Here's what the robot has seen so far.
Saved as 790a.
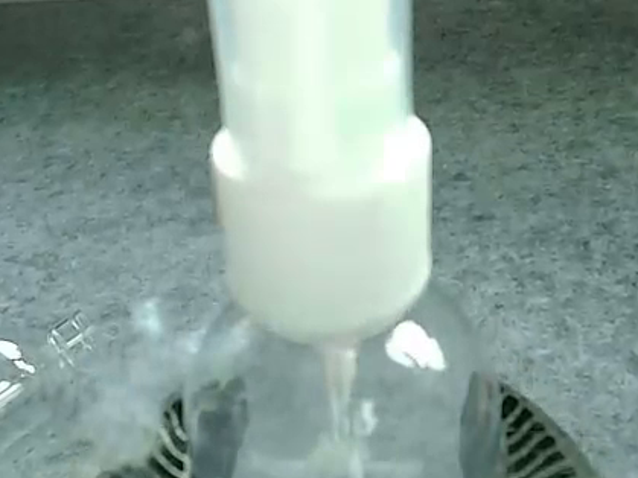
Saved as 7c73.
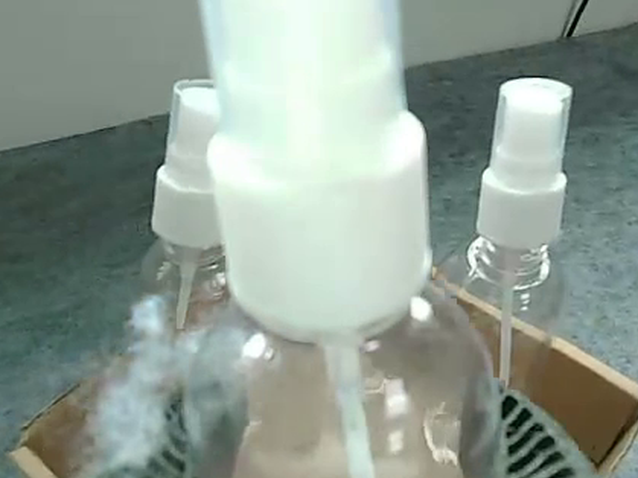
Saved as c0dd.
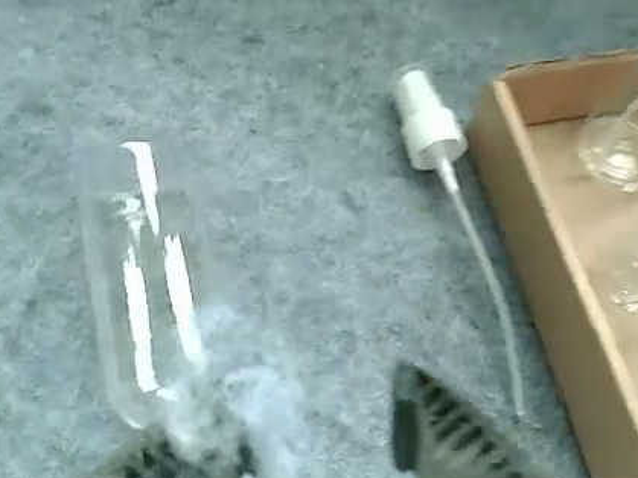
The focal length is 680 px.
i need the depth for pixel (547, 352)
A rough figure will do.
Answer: 258 mm.
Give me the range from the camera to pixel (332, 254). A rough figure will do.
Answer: 264 mm.
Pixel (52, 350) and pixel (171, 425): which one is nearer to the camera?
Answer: Pixel (171, 425).
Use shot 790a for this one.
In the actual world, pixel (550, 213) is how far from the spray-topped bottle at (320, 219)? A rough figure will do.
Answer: 207 mm.
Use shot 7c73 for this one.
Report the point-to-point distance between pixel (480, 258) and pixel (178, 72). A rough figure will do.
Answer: 268 mm.
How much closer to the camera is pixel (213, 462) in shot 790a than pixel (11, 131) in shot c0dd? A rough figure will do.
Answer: 163 mm.
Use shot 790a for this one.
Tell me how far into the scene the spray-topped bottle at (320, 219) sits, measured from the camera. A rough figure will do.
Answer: 82 mm.
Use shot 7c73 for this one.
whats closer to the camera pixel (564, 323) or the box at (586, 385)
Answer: The box at (586, 385).
